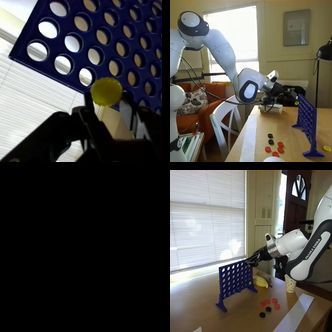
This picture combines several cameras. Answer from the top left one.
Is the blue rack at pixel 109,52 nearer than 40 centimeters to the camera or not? Yes
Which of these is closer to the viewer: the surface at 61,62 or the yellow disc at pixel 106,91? The yellow disc at pixel 106,91, by the look of it.
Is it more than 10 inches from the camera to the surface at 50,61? No
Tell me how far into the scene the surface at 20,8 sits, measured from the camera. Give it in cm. The depth is 58.8 centimeters.
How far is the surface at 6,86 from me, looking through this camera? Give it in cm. Roughly 67.4 centimeters from the viewpoint.
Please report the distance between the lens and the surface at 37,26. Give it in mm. It's about 197 millimeters away.
